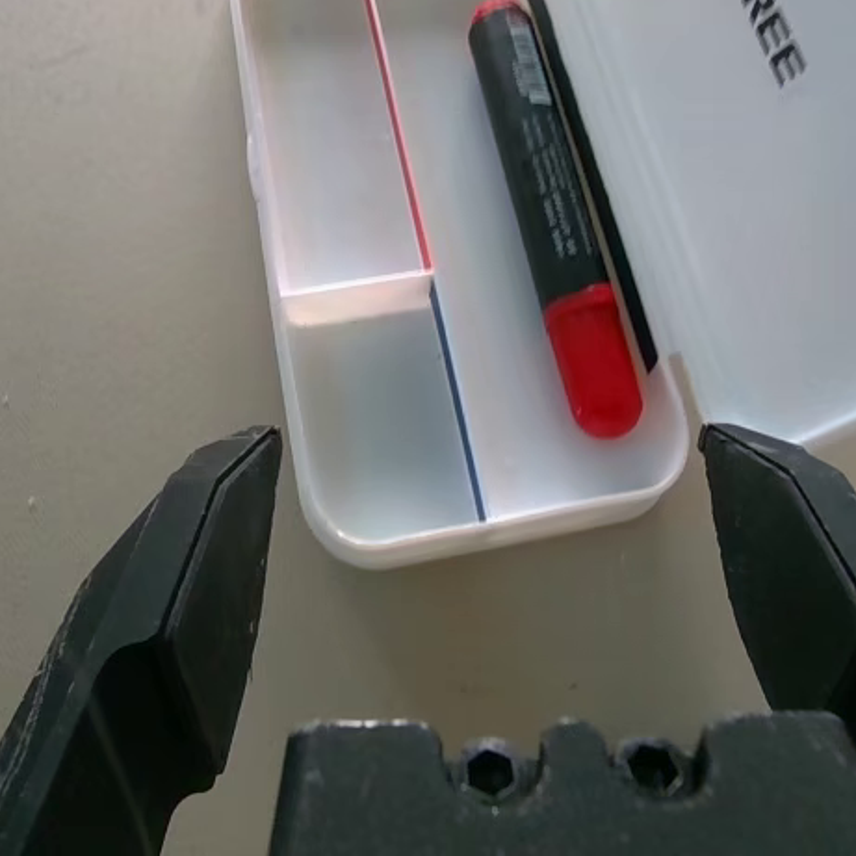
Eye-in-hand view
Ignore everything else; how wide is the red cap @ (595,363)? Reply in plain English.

The real-world width of the red cap @ (595,363) is close to 16 mm.

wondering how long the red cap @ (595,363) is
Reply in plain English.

Based on the photo, the length of the red cap @ (595,363) is estimated at 35 mm.

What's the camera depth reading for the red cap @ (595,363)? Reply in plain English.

From where the picture was taken, the red cap @ (595,363) is about 169 mm away.

